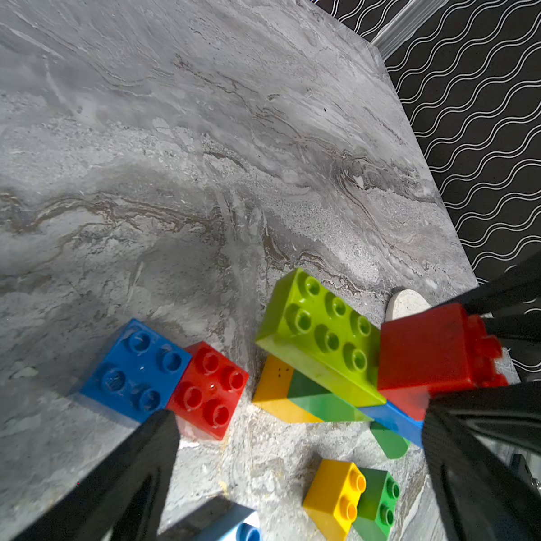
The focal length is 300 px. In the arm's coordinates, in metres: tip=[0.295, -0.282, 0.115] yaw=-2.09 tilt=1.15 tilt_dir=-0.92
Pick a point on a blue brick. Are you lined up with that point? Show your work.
Blue brick: at (134, 380)
Where the gripper would land if it went straight down: (208, 433)
Gap right in the image ~ -0.036 m
Gap up in the image ~ 0.017 m
Image right, in the arm's axes = (cos(yaw), sin(yaw)) = (cos(-2.09), sin(-2.09)) = (-0.496, -0.868)
Image up, in the arm's axes = (-sin(yaw), cos(yaw)) = (0.868, -0.496)
Move = gap right * image right + gap up * image up = -0.036 * (-0.496, -0.868) + 0.017 * (0.868, -0.496) = (0.033, 0.023) m
Target = tip + move = (0.295, -0.282) + (0.033, 0.023) = (0.328, -0.259) m
Length of the move = sqrt(0.033**2 + 0.023**2) = 0.040 m
Lined up (within 0.02 m)? 0.040 >= 0.02, so no
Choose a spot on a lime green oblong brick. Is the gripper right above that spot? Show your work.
Lime green oblong brick: at (314, 331)
Where the gripper would land if it went straight down: (208, 433)
Gap right in the image ~ 0.016 m
Gap up in the image ~ 0.034 m
Image right, in the arm's axes = (cos(yaw), sin(yaw)) = (cos(-2.09), sin(-2.09)) = (-0.496, -0.868)
Image up, in the arm's axes = (-sin(yaw), cos(yaw)) = (0.868, -0.496)
Move = gap right * image right + gap up * image up = 0.016 * (-0.496, -0.868) + 0.034 * (0.868, -0.496) = (0.022, -0.031) m
Target = tip + move = (0.295, -0.282) + (0.022, -0.031) = (0.317, -0.313) m
Length of the move = sqrt(0.022**2 + (-0.031)**2) = 0.038 m
Lined up (within 0.02 m)? 0.038 >= 0.02, so no
